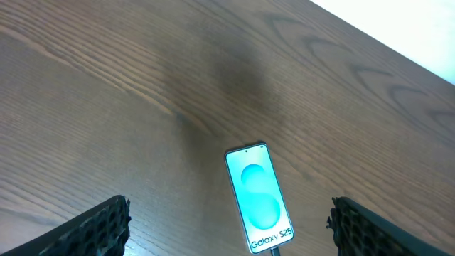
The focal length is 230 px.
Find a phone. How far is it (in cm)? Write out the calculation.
Pixel: (264, 215)
Endpoints: (236, 203), (280, 191)
Size in the image = sqrt((280 - 236)^2 + (203 - 191)^2) = 46 px
True size ≈ 6.9 cm
Depth = focal length * true size / size in the image = 230 * 6.9 / 46 = 34.5 cm
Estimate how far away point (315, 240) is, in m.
0.348
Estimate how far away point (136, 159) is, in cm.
31.6
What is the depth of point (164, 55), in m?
0.365
